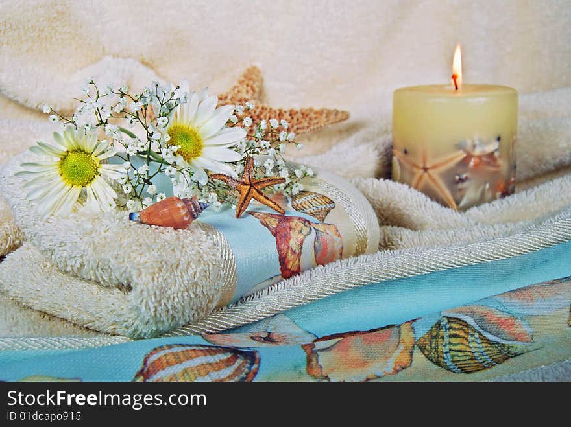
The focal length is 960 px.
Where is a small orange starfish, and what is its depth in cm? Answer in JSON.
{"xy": [251, 188], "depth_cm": 51.8}
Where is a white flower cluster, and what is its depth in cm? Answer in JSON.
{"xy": [176, 152], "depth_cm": 51.5}
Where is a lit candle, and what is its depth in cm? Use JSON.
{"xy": [456, 139], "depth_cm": 60.5}
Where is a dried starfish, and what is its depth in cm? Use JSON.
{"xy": [267, 112], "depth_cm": 67.6}
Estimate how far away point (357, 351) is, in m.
0.441
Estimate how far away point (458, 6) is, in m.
0.759
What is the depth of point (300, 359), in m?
0.435
